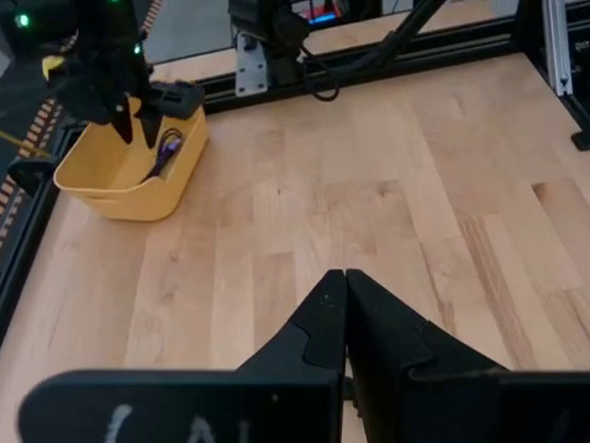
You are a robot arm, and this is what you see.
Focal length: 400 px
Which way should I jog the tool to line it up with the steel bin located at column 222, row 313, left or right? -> This image doesn't seem to have a steel bin in it.
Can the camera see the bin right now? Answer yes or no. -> Yes
